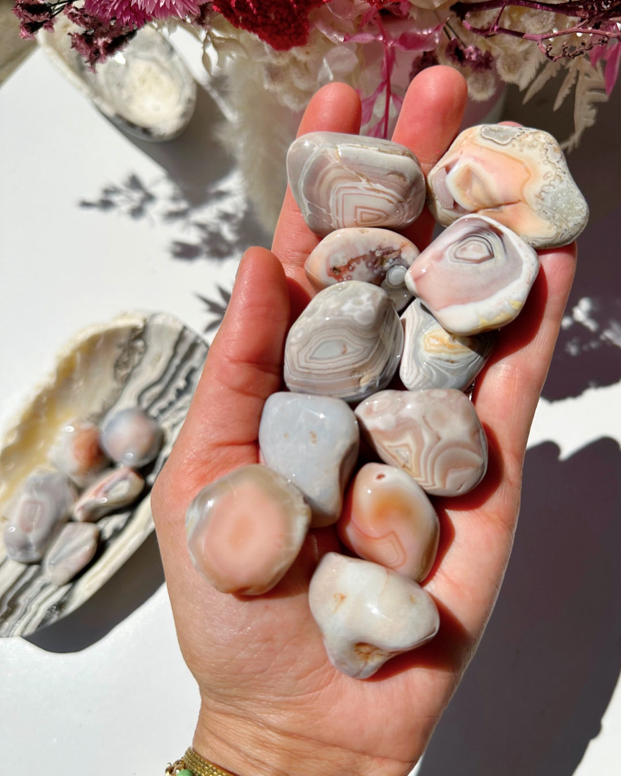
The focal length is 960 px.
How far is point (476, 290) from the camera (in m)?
0.231
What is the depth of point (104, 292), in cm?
32.0
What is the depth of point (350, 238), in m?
0.240
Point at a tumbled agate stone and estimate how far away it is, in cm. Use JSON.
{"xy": [509, 183], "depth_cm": 24.0}
